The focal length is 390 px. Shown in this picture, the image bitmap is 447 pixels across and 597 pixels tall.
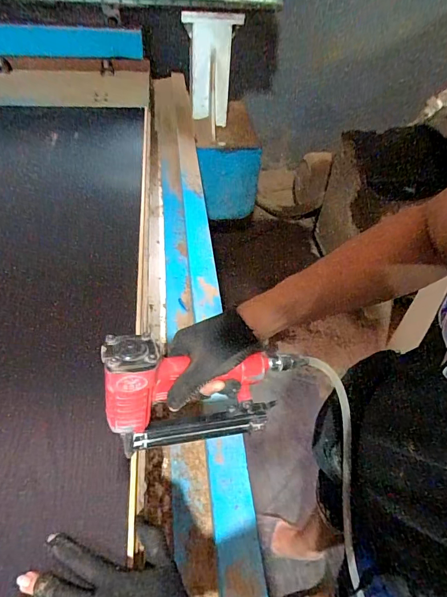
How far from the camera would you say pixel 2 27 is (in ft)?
3.955

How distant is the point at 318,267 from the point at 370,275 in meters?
0.060

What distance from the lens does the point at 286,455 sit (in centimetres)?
143.6

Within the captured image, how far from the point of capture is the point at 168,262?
1.031m

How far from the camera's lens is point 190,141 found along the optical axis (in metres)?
1.511

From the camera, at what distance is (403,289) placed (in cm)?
47.3

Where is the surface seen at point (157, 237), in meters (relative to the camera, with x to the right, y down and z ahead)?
(-0.185, -0.169, 1.074)

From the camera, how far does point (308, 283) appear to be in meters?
0.454

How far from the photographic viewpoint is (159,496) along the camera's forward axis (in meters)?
0.640

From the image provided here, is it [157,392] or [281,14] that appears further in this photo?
[281,14]

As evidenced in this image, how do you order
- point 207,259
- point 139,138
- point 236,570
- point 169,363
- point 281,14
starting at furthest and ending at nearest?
point 281,14, point 139,138, point 207,259, point 236,570, point 169,363

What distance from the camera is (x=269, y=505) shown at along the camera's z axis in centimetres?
135.6

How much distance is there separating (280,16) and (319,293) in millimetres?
1585

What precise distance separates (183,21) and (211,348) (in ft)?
4.394

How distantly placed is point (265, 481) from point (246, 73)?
171.3 centimetres

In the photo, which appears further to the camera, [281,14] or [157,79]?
[157,79]

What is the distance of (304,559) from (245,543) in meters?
0.790

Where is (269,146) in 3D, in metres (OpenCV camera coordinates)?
(0.291, -0.949, 2.422)

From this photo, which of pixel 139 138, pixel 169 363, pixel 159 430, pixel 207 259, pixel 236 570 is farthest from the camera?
pixel 139 138

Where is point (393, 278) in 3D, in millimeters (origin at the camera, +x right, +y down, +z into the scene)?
(201, -23, 455)

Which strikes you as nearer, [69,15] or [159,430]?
[159,430]

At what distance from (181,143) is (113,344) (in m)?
1.203

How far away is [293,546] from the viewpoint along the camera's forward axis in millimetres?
1207
